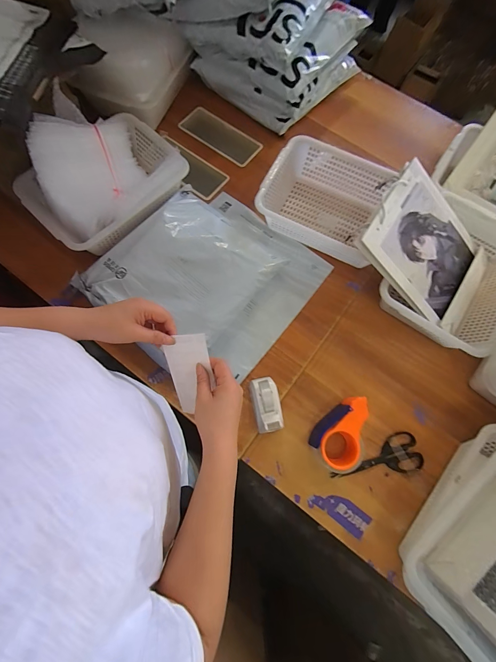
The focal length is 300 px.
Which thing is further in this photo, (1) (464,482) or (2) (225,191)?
(2) (225,191)

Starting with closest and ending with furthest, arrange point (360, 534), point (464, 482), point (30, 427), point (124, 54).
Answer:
point (30, 427) → point (464, 482) → point (360, 534) → point (124, 54)

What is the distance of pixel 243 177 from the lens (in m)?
0.867

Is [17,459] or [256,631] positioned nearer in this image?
[17,459]

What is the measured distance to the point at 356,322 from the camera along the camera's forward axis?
2.393ft

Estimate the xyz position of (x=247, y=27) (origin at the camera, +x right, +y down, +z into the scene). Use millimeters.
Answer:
(-2, -730, 714)

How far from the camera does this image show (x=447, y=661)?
3.876ft

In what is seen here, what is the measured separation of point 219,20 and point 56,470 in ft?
3.256

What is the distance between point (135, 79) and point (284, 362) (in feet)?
2.591

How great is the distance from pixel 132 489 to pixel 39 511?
0.069 m

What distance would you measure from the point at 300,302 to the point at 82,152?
23.03 inches

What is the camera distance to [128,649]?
0.188 m

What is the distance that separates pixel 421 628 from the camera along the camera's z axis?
1206mm

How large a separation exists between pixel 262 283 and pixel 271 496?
1005mm

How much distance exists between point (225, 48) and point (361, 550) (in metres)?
1.237

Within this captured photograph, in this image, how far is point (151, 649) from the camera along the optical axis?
204 millimetres

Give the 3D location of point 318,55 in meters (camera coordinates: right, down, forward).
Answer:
(0.189, -0.735, 0.792)

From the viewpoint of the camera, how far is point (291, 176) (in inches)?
32.35

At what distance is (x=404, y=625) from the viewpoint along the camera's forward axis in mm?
1190

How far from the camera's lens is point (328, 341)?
2.347 feet

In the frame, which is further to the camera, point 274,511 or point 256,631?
point 274,511

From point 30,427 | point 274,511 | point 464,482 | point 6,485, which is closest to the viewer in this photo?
point 6,485

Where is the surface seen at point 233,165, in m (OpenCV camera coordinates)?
(-0.042, -0.489, 0.879)
